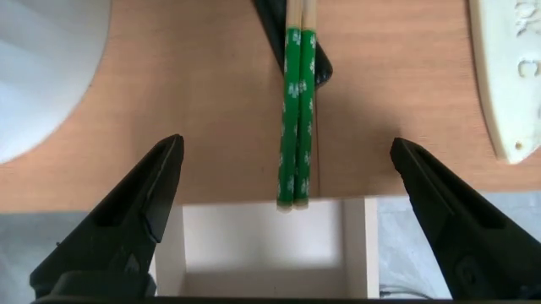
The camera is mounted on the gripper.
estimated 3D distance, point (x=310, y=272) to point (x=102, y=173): 496mm
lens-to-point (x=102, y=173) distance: 142mm
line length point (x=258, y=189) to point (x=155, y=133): 61mm
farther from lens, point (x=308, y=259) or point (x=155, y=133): Point (x=308, y=259)
